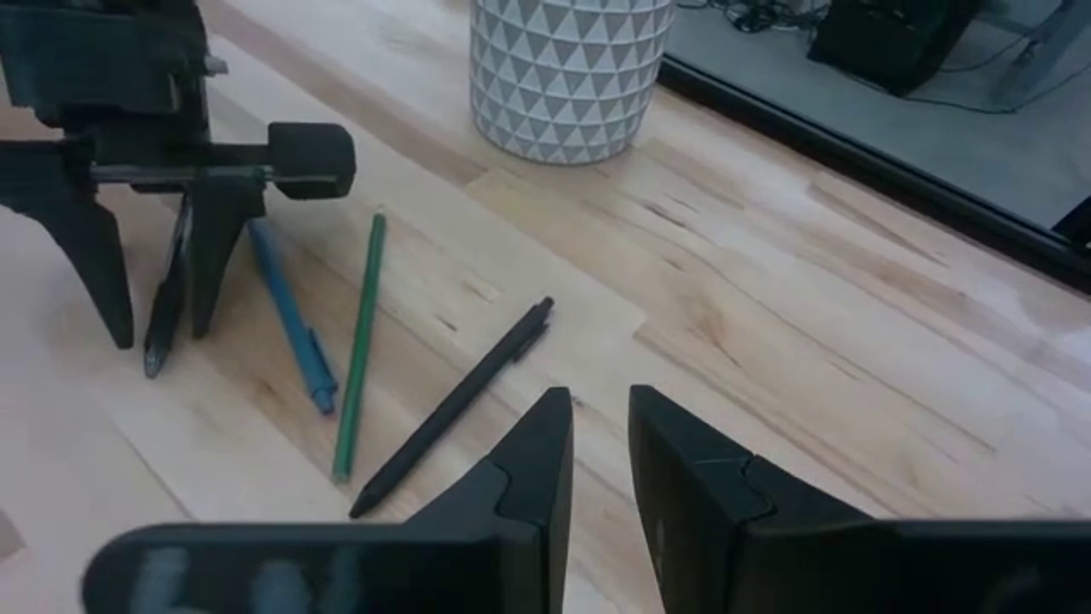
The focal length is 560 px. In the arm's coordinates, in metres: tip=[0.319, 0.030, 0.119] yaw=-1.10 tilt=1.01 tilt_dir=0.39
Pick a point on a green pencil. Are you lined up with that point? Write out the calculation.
Green pencil: at (369, 292)
Spot straight below the gripper: (525, 565)
Error right in the picture ≈ -0.088 m
Error up in the picture ≈ 0.133 m
Picture right, in the arm's axes = (cos(yaw), sin(yaw)) = (cos(-1.10), sin(-1.10)) = (0.454, -0.891)
Picture up, in the arm's axes = (-sin(yaw), cos(yaw)) = (0.891, 0.454)
Move = error right × picture right + error up × picture up = -0.088 × (0.454, -0.891) + 0.133 × (0.891, 0.454) = (0.079, 0.139) m
New position = tip + move = (0.319, 0.030) + (0.079, 0.139) = (0.398, 0.169) m
Length of the move = √(0.079² + 0.139²) = 0.160 m
Lined up (within 0.02 m)? 0.160 ≥ 0.02, so no
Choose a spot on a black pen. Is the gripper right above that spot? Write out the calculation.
Black pen: at (529, 331)
Spot straight below the gripper: (525, 565)
Error right in the picture ≈ -0.002 m
Error up in the picture ≈ 0.113 m
Picture right, in the arm's axes = (cos(yaw), sin(yaw)) = (cos(-1.10), sin(-1.10)) = (0.454, -0.891)
Picture up, in the arm's axes = (-sin(yaw), cos(yaw)) = (0.891, 0.454)
Move = error right × picture right + error up × picture up = -0.002 × (0.454, -0.891) + 0.113 × (0.891, 0.454) = (0.100, 0.053) m
New position = tip + move = (0.319, 0.030) + (0.100, 0.053) = (0.419, 0.083) m
Length of the move = √(0.100² + 0.053²) = 0.113 m
Lined up (within 0.02 m)? 0.113 ≥ 0.02, so no
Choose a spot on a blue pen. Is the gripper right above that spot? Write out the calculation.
Blue pen: at (316, 372)
Spot straight below the gripper: (525, 565)
Error right in the picture ≈ -0.102 m
Error up in the picture ≈ 0.081 m
Picture right, in the arm's axes = (cos(yaw), sin(yaw)) = (cos(-1.10), sin(-1.10)) = (0.454, -0.891)
Picture up, in the arm's axes = (-sin(yaw), cos(yaw)) = (0.891, 0.454)
Move = error right × picture right + error up × picture up = -0.102 × (0.454, -0.891) + 0.081 × (0.891, 0.454) = (0.026, 0.128) m
New position = tip + move = (0.319, 0.030) + (0.026, 0.128) = (0.345, 0.158) m
Length of the move = √(0.026² + 0.128²) = 0.131 m
Lined up (within 0.02 m)? 0.131 ≥ 0.02, so no
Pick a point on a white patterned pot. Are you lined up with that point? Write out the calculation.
White patterned pot: at (566, 53)
Spot straight below the gripper: (525, 565)
Error right in the picture ≈ 0.009 m
Error up in the picture ≈ 0.265 m
Picture right, in the arm's axes = (cos(yaw), sin(yaw)) = (cos(-1.10), sin(-1.10)) = (0.454, -0.891)
Picture up, in the arm's axes = (-sin(yaw), cos(yaw)) = (0.891, 0.454)
Move = error right × picture right + error up × picture up = 0.009 × (0.454, -0.891) + 0.265 × (0.891, 0.454) = (0.240, 0.112) m
New position = tip + move = (0.319, 0.030) + (0.240, 0.112) = (0.559, 0.142) m
Length of the move = √(0.240² + 0.112²) = 0.265 m
Lined up (within 0.02 m)? 0.265 ≥ 0.02, so no
